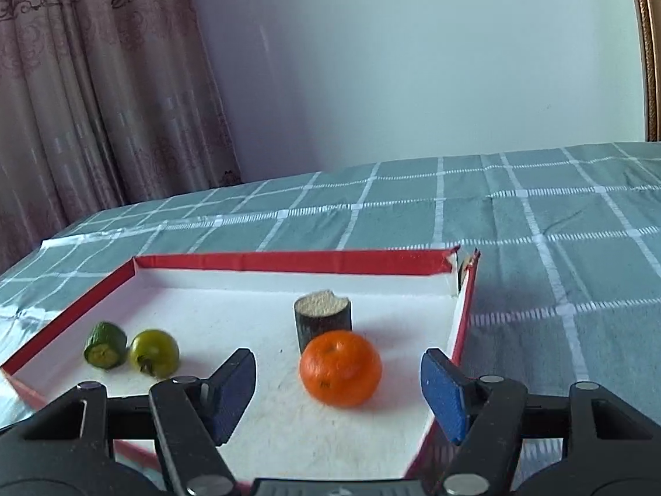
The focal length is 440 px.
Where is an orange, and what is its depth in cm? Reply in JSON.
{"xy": [340, 367], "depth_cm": 21.7}
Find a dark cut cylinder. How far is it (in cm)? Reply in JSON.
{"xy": [322, 320], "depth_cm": 25.6}
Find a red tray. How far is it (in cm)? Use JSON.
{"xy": [69, 325], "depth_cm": 33.3}
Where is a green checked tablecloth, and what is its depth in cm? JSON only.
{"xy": [606, 273], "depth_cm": 28.0}
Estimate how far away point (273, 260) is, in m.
0.349
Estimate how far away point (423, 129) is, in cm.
109.9
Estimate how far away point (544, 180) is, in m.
0.461
